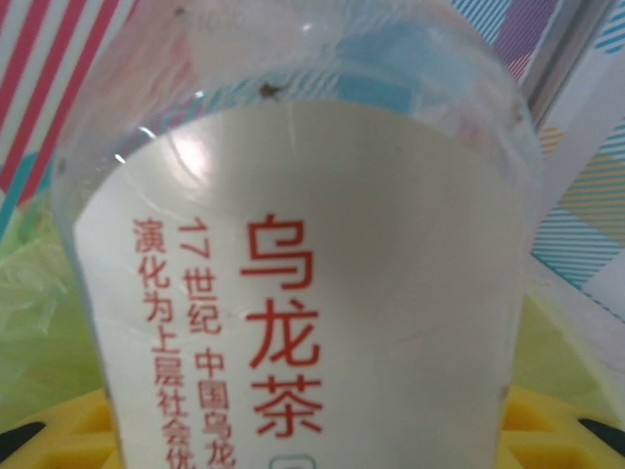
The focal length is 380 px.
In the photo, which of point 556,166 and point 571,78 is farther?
point 556,166

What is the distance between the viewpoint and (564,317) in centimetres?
47.1

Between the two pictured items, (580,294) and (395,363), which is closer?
(395,363)

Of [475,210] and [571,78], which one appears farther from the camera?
[571,78]

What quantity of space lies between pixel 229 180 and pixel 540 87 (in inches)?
18.20

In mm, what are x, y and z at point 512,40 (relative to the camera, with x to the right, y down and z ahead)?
(178, -169, 329)

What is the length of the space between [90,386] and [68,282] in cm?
7.7

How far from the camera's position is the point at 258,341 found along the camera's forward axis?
53 millimetres

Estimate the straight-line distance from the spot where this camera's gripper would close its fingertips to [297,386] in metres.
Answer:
0.041

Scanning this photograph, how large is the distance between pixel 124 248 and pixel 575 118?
1.633 feet

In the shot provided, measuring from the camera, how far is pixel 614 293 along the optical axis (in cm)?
47.2

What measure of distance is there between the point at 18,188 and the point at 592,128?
50.0 cm

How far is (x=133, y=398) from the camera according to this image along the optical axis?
5.7cm

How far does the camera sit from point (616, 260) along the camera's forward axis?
451 mm

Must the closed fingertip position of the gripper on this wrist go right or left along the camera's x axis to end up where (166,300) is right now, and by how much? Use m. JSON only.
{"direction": "left", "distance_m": 0.020}

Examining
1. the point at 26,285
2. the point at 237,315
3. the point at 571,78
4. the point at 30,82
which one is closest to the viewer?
the point at 237,315

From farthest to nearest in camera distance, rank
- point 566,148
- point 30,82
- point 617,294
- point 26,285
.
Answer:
point 617,294 → point 566,148 → point 26,285 → point 30,82

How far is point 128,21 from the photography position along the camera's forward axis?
0.133 meters

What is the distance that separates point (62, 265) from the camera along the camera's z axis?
156 mm

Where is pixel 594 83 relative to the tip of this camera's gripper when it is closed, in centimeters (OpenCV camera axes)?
(29.0, -18.9, 29.1)

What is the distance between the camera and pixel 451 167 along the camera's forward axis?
54mm

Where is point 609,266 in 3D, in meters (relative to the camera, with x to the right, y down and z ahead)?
(0.368, 0.037, 0.461)

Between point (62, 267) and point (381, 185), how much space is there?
0.153 metres

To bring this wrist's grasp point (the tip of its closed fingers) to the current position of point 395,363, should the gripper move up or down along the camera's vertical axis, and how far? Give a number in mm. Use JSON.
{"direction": "up", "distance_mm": 17}

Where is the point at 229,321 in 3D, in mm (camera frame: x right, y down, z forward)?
(-11, 12, 53)

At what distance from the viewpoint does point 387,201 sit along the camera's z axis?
0.052m

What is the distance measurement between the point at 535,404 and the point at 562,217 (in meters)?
0.502
